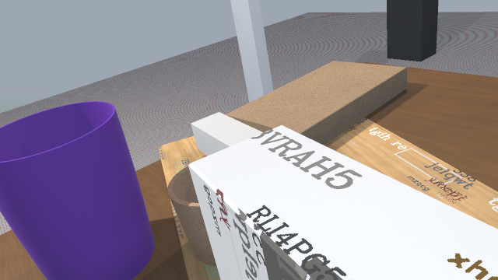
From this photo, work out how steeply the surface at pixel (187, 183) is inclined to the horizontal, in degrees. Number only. 86
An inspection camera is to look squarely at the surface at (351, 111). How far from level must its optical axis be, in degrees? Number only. 0
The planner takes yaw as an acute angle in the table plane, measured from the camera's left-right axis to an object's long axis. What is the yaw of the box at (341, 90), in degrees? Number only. 43
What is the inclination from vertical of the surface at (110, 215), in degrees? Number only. 3
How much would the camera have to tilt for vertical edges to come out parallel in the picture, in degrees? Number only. 26
